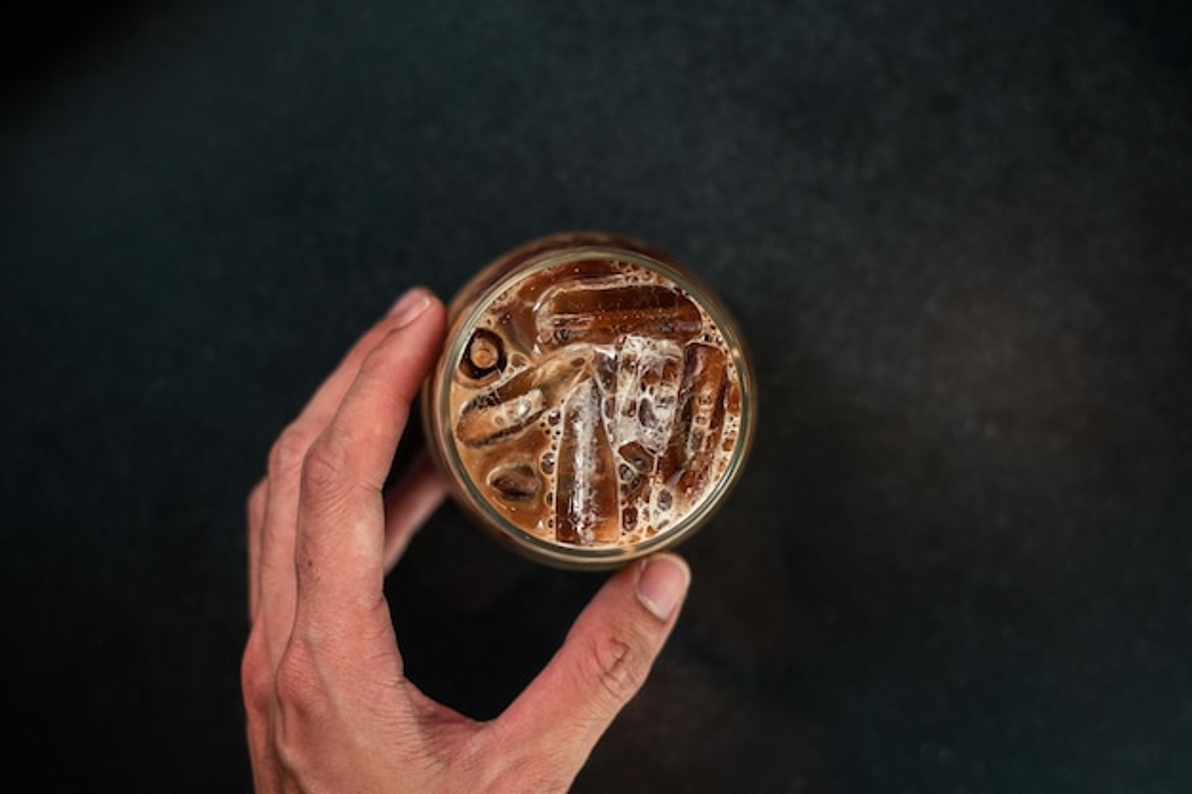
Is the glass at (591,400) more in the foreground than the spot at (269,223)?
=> Yes.
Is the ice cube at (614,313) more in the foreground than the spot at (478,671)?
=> Yes.
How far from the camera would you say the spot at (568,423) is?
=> 37.7cm.
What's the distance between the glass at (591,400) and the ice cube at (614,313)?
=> 2.2cm.
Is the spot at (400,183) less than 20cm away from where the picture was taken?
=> No.
